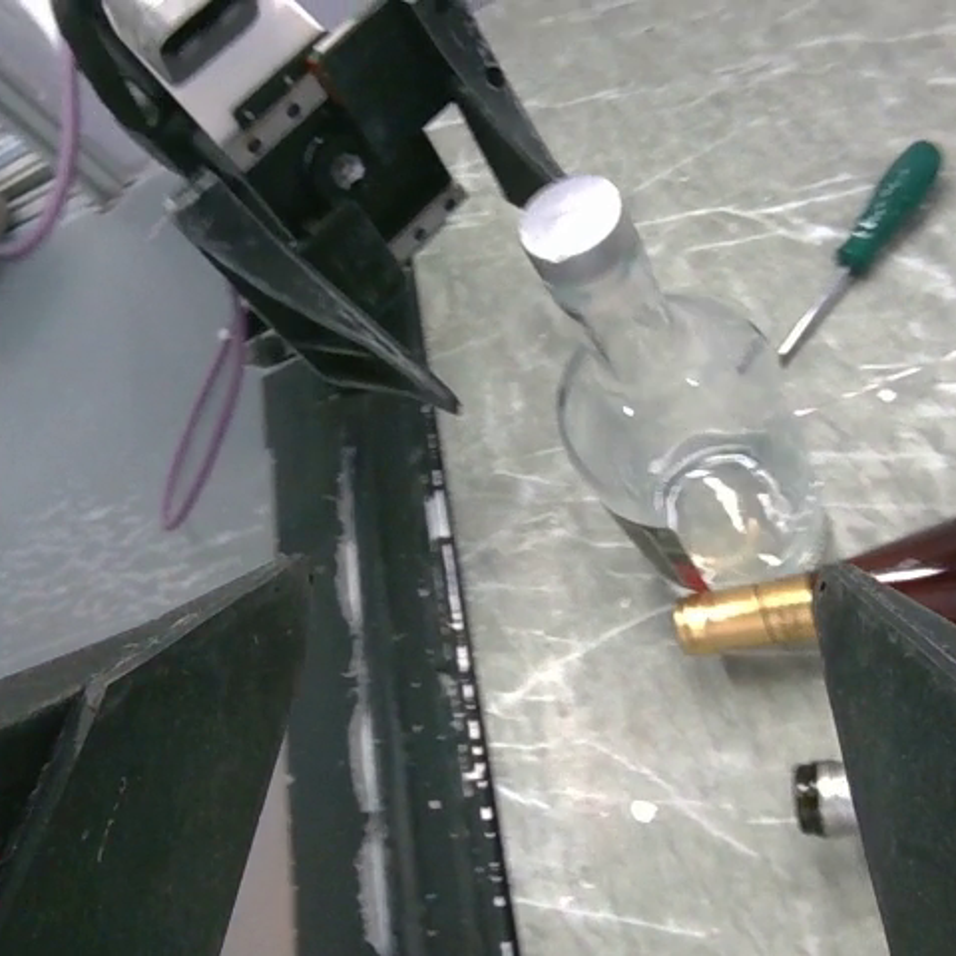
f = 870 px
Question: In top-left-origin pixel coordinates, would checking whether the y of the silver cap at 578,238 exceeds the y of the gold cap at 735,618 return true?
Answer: No

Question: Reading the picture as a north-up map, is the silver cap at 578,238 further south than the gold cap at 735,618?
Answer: No

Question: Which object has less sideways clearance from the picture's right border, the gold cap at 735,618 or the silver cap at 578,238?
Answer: The gold cap

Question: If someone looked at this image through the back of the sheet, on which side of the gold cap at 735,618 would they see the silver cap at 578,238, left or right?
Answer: Right

